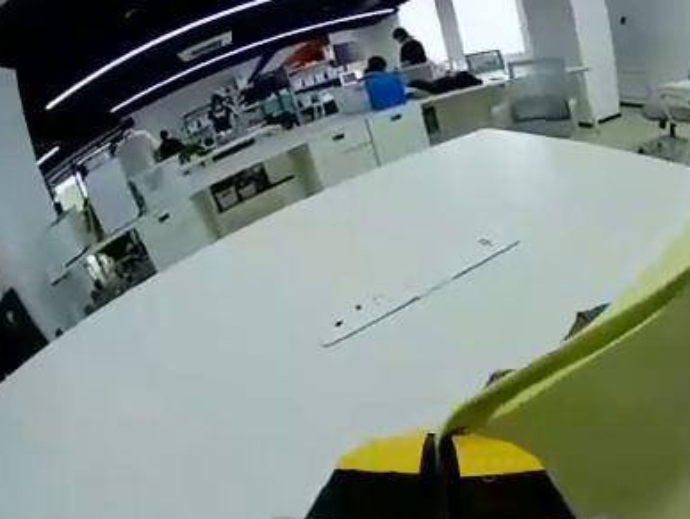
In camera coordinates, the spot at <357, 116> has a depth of 241 cm.
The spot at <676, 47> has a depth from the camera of 250 cm.
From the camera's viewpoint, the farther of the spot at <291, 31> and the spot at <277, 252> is the spot at <291, 31>.
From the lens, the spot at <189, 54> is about 498 cm away.
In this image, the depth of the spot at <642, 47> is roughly 293 cm.
